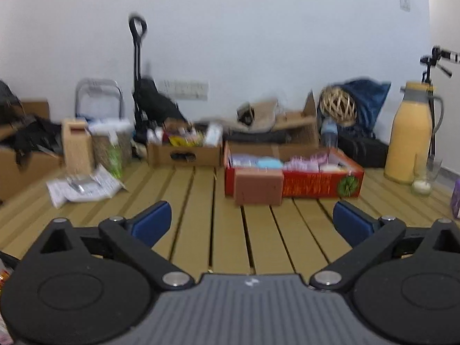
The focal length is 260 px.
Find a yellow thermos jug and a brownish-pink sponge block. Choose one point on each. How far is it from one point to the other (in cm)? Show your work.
Yellow thermos jug: pixel (411, 137), depth ~ 66.0 cm
Brownish-pink sponge block: pixel (259, 186), depth ~ 51.2 cm
Difference in the image plane ~ 46.1 cm
Depth difference = 66.0 - 51.2 = 14.8 cm
Straight-line distance = sqrt(difference in the image plane**2 + depth difference**2) = sqrt(46.1**2 + 14.8**2) = 48.4 cm
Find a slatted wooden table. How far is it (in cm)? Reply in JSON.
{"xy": [199, 220], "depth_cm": 44.7}
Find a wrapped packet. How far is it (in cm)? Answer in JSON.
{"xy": [81, 190], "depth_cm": 48.3}
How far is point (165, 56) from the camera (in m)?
1.197
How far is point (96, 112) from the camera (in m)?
1.201
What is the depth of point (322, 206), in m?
0.541
